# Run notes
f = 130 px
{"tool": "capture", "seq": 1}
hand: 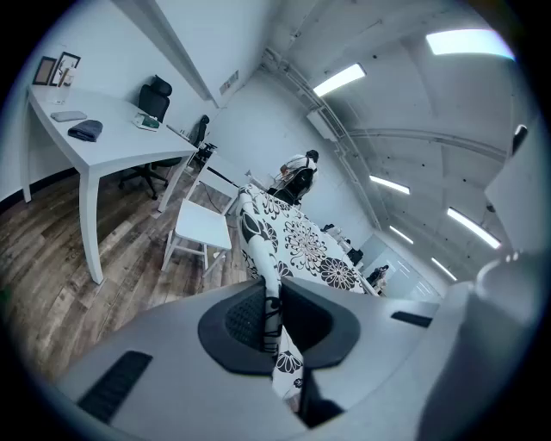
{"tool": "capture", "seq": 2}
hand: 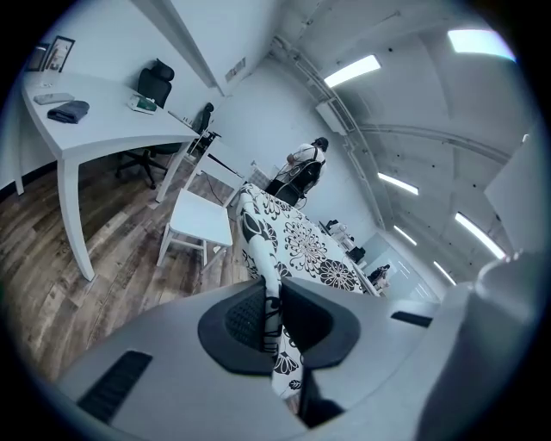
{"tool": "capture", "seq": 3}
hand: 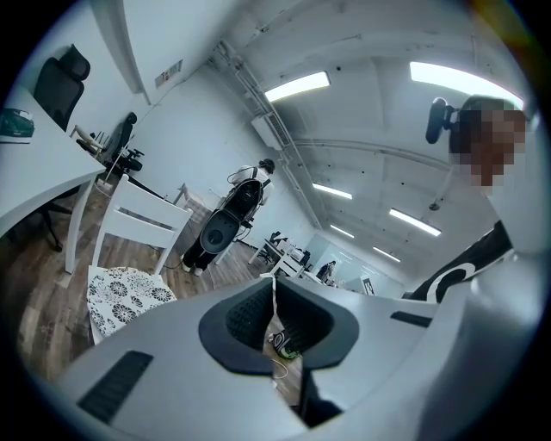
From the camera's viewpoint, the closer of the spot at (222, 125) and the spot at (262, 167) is the spot at (262, 167).
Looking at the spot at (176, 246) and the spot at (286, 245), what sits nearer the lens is the spot at (176, 246).
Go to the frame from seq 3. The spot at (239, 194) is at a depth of 1263 millimeters.
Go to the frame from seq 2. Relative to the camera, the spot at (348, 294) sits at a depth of 72 millimeters.
